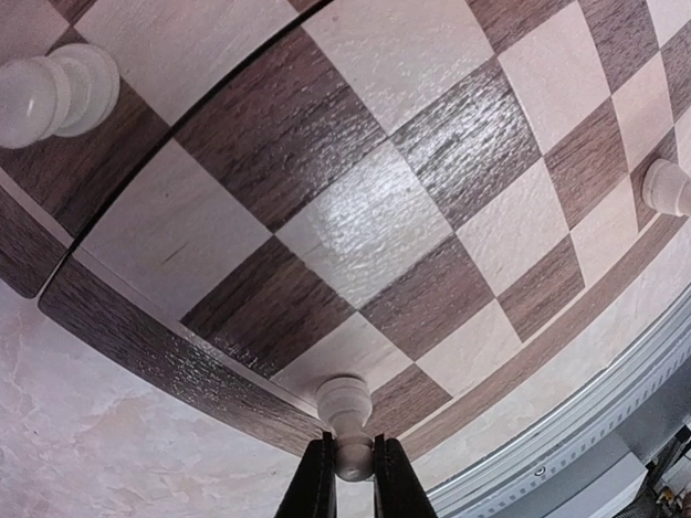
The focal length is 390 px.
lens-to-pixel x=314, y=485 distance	71 mm
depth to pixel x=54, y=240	66 mm
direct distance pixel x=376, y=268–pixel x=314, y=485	50 mm
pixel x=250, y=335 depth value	91 mm
